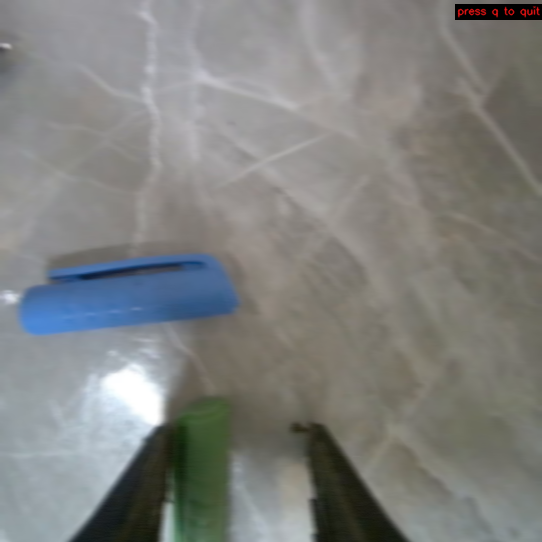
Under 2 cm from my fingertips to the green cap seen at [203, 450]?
yep
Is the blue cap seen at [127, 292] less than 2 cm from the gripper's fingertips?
nope
